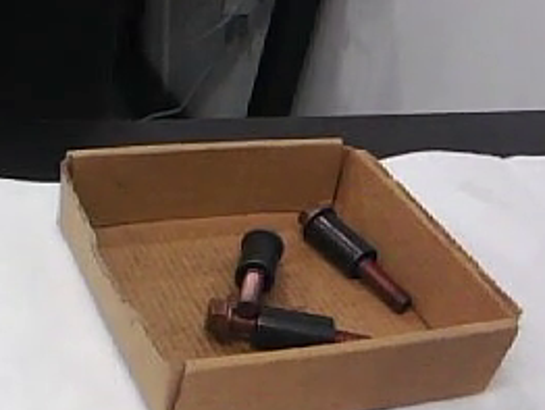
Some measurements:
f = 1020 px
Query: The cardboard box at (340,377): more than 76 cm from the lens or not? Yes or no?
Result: No.
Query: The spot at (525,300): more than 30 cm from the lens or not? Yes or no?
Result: Yes.
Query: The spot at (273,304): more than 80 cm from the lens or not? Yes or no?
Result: No.
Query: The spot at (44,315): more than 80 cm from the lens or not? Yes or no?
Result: No.
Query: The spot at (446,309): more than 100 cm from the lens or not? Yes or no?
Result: No.
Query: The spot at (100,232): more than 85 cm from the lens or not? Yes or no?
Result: No.
